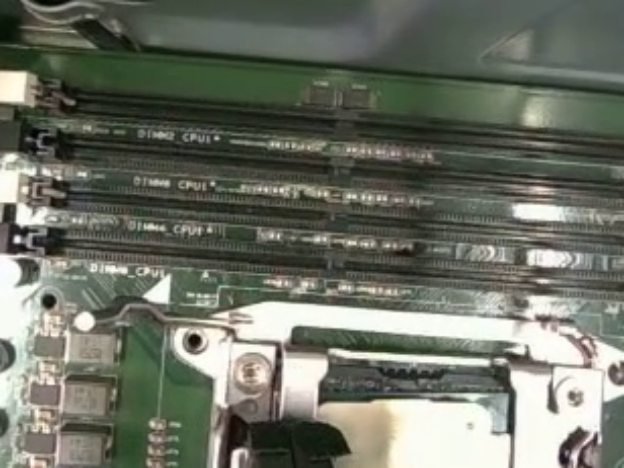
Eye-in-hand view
The distance from the camera to the thin locking lever located at x=132, y=310 is 0.174 metres.
The distance from the camera to the spot at x=276, y=256 is 0.177 metres.
Relative to the camera, the spot at x=35, y=152 sits at a depth of 0.164 metres.
